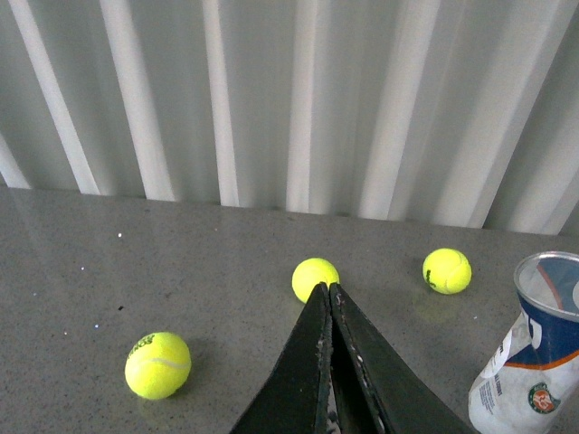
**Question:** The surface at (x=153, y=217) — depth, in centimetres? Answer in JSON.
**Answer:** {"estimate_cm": 70.2}

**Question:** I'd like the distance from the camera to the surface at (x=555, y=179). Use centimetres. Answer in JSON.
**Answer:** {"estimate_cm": 63.6}

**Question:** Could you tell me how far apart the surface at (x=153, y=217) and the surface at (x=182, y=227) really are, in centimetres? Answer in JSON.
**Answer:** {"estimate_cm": 6.9}

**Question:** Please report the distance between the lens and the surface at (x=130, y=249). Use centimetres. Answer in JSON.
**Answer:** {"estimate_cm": 62.0}

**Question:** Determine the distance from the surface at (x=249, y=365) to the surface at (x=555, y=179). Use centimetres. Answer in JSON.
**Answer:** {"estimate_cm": 61.2}

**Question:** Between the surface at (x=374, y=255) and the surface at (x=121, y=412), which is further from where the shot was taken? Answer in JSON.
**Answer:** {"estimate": "surface at (x=374, y=255)"}

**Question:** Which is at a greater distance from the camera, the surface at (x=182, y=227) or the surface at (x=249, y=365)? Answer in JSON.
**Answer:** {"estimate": "surface at (x=182, y=227)"}

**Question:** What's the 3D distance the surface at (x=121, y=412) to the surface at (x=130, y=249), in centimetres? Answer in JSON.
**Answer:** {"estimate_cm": 29.9}

